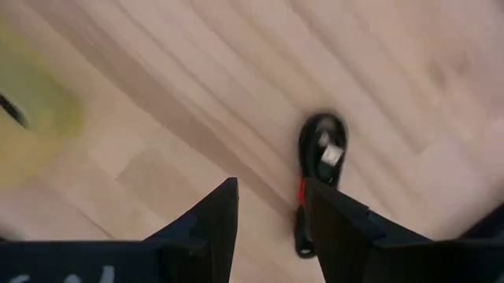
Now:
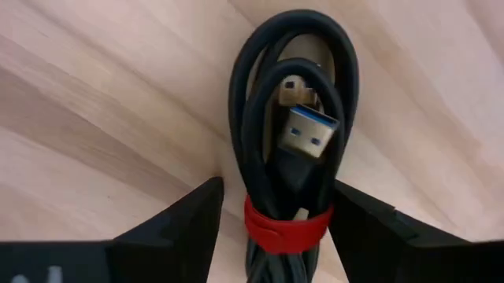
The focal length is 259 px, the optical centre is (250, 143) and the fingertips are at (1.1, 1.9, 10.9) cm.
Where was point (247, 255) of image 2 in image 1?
[296, 223]
